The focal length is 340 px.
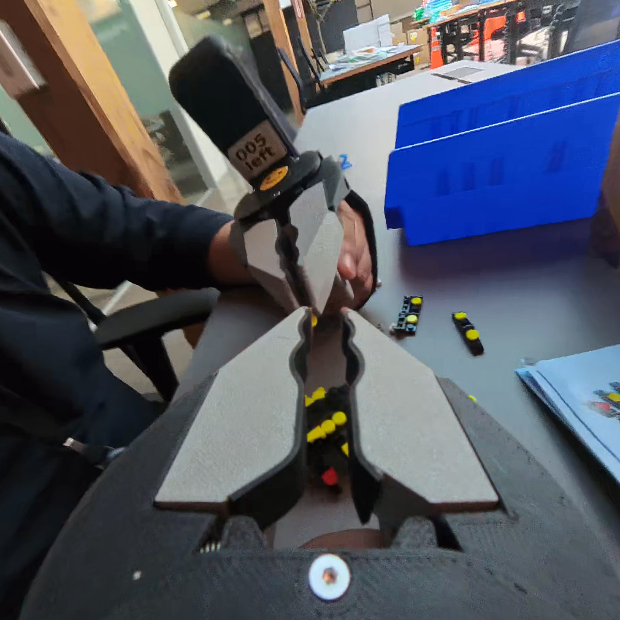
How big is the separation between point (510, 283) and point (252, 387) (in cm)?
26.7

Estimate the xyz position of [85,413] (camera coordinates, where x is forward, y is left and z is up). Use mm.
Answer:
(334, 217, -104)

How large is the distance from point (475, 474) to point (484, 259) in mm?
297

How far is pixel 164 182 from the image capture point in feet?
3.501

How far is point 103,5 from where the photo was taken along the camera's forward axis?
363.7cm

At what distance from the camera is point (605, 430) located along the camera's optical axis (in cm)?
15.1

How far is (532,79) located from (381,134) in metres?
0.462

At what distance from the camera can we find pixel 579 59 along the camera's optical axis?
1.313ft

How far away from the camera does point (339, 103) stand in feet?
5.325

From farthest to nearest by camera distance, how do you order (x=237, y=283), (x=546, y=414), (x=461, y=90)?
(x=461, y=90) > (x=237, y=283) > (x=546, y=414)

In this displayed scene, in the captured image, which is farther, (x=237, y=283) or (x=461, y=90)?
(x=461, y=90)

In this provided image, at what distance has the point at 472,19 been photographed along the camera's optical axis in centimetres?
468.9

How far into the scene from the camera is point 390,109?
1.109 m

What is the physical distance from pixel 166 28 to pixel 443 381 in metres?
5.894

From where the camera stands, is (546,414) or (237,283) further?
(237,283)

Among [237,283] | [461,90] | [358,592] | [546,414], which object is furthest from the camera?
[461,90]

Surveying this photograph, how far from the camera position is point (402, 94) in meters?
1.302

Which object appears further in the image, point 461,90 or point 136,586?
point 461,90

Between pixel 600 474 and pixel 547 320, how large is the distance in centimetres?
11.6

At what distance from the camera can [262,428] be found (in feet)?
0.254

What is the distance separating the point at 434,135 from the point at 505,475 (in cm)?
50.8

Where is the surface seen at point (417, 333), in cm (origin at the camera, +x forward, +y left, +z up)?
(26.6, -8.6, -2.1)

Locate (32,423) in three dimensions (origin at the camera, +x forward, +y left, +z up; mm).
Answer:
(289, 231, -98)
